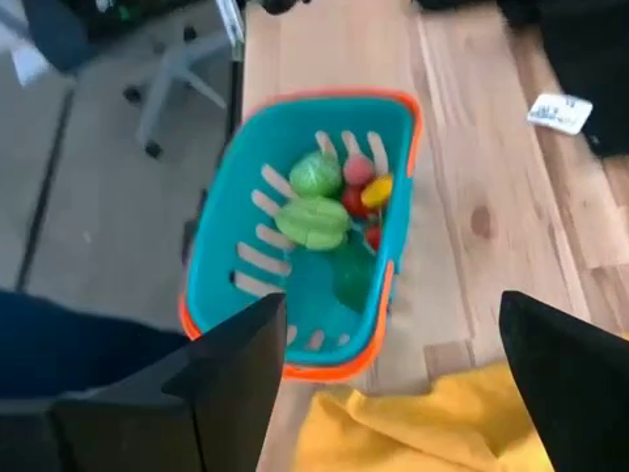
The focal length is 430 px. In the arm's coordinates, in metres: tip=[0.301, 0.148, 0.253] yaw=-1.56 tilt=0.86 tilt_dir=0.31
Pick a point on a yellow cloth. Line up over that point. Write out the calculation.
Yellow cloth: at (459, 428)
Where the gripper would land: (478, 395)
Gap right in the picture ~ -0.015 m
Gap up in the picture ~ -0.023 m
Picture right, in the arm's axes = (cos(yaw), sin(yaw)) = (cos(-1.56), sin(-1.56)) = (0.011, -1.000)
Picture up, in the arm's axes = (-sin(yaw), cos(yaw)) = (1.000, 0.011)
Move = gap right * picture right + gap up * picture up = -0.015 * (0.011, -1.000) + (-0.023) * (1.000, 0.011) = (-0.023, 0.015) m
New position = tip + move = (0.301, 0.148) + (-0.023, 0.015) = (0.278, 0.163) m
Distance to move = sqrt((-0.023)**2 + 0.015**2) = 0.027 m
Lined up before the move (within 0.02 m)? 0.027 >= 0.02, so no
